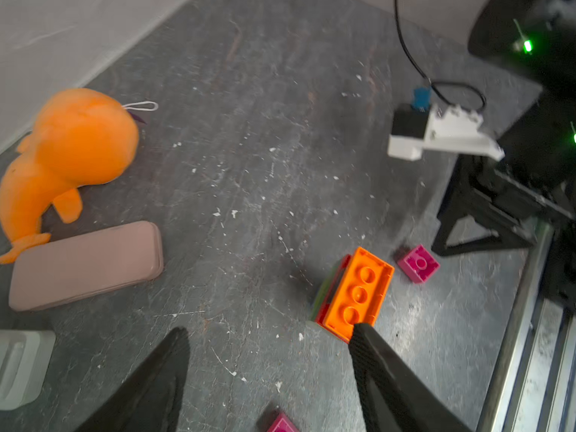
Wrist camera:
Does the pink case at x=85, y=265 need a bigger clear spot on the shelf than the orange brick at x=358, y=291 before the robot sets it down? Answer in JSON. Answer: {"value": "yes"}
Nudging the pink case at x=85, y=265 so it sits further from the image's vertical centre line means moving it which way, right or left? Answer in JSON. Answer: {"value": "left"}
